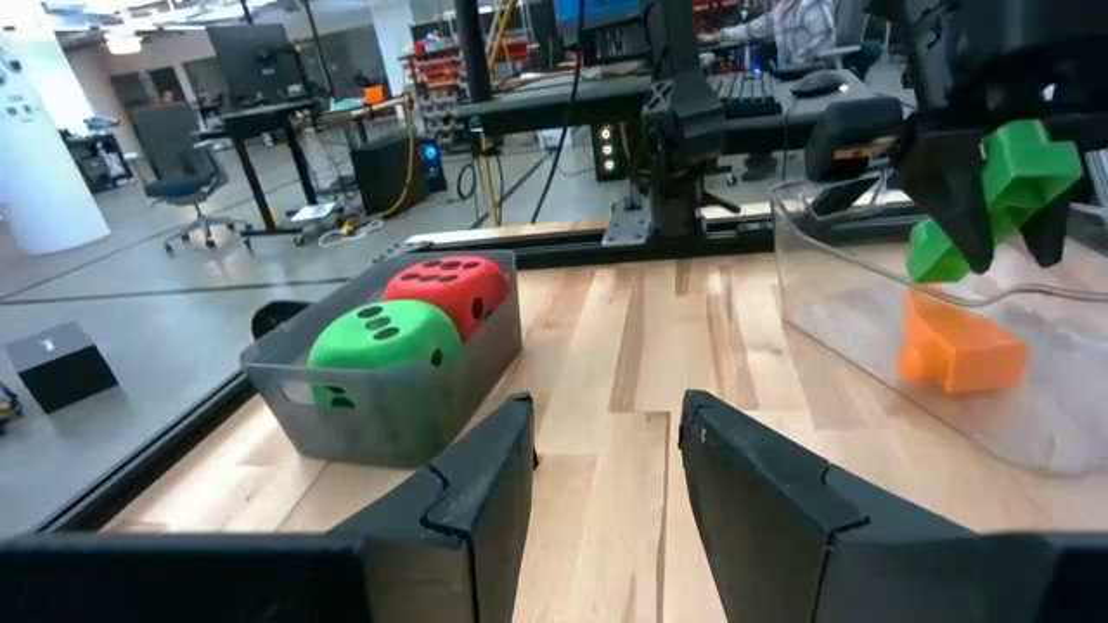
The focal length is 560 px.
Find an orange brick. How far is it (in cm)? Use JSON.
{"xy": [961, 343], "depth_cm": 33.2}
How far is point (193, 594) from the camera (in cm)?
3.6
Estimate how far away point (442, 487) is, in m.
0.07
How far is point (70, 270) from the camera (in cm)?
473.4
